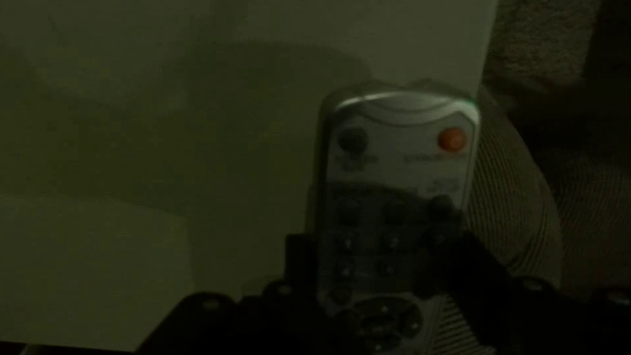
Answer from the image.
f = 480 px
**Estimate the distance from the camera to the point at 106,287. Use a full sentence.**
Seen from the camera, the point at 106,287 lies at a depth of 22.5 cm.

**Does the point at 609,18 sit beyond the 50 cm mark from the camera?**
yes

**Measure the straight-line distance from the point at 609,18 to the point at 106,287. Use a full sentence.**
The real-world distance between the point at 609,18 and the point at 106,287 is approximately 90.3 cm.

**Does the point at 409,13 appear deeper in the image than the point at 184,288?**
no

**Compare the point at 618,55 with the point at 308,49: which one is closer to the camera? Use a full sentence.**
For the point at 618,55 versus the point at 308,49, closer to the camera is the point at 308,49.

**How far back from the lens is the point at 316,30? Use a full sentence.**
Measured from the camera, the point at 316,30 is 16.2 cm away.

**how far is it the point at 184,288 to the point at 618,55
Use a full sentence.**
In the real scene, the point at 184,288 and the point at 618,55 are separated by 90.6 cm, point to point.

